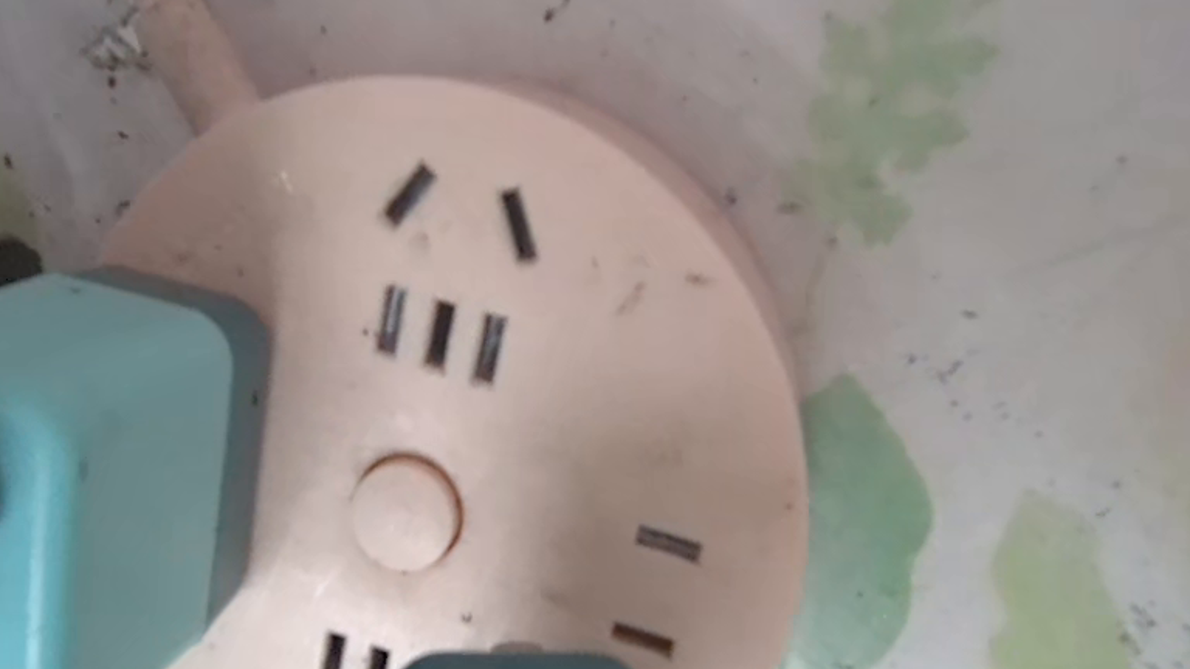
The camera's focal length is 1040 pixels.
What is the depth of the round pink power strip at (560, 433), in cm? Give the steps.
Real span ≈ 6.7 cm
Endpoints: (261, 473), (799, 402)
Span in the image = √((799 − 261)² + (473 − 402)²) = 543 px
Distance from the camera = focal length × real span ÷ span in the image = 1040 × 6.7 ÷ 543 = 12.8 cm
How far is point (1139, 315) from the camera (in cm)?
13.6
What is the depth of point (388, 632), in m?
0.14
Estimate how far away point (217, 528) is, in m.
0.13
